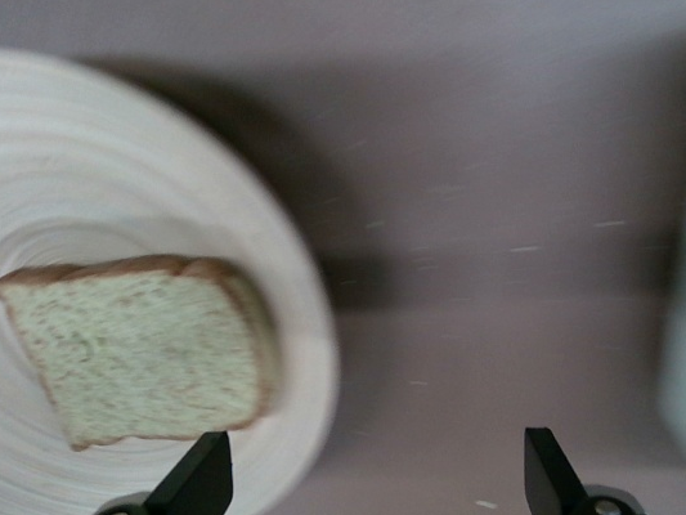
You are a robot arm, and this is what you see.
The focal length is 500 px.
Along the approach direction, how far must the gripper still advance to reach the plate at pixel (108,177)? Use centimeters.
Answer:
It's 9.8 centimeters.
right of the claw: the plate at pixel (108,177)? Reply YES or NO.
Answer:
NO
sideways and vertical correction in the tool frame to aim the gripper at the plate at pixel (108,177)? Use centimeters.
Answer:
Go 14.1 centimeters to the left and 9.0 centimeters up.
